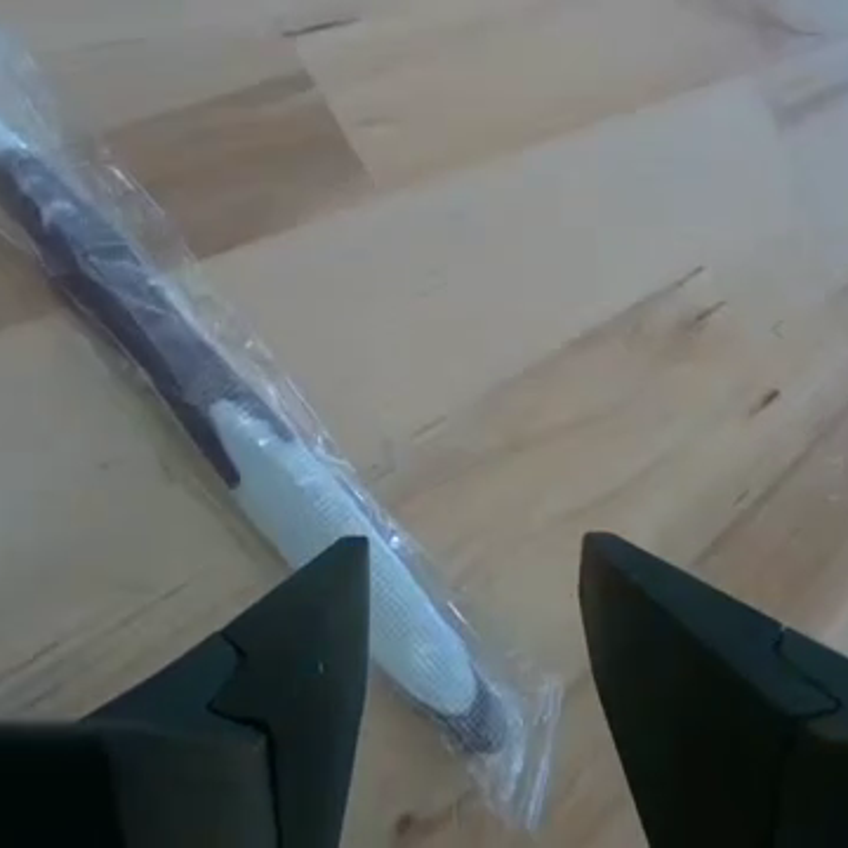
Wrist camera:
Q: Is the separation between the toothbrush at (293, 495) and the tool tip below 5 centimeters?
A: yes
